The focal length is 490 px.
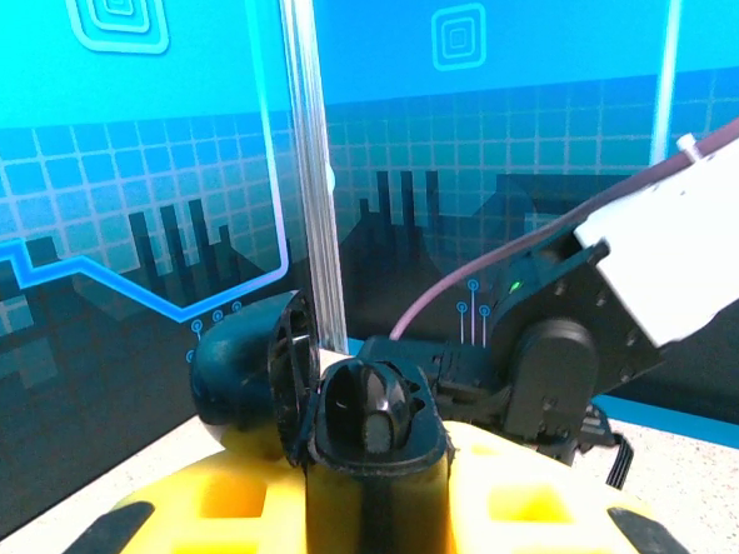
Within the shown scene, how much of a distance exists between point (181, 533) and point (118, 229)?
59.1 centimetres

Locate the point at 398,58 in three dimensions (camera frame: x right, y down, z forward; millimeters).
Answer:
(41, -311, 688)

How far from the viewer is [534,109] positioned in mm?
611

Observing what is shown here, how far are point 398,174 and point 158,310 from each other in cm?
39.5

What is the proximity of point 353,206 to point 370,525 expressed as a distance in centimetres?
77.0

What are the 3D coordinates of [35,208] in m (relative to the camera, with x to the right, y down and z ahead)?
(-0.345, -0.071, 0.498)

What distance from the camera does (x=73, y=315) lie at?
0.540m

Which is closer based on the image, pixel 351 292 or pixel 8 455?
pixel 8 455

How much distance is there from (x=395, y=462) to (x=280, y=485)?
16 mm

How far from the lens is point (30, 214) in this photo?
1.626ft

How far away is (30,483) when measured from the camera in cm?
52.1

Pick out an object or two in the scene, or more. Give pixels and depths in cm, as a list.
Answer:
- case (378, 413): 6.5 cm

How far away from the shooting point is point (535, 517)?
2.60 inches

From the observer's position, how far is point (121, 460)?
0.606 m

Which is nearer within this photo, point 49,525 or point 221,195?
point 49,525

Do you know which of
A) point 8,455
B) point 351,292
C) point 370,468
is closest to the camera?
point 370,468

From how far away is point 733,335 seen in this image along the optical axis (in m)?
0.570

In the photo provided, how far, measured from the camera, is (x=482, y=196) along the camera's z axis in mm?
687
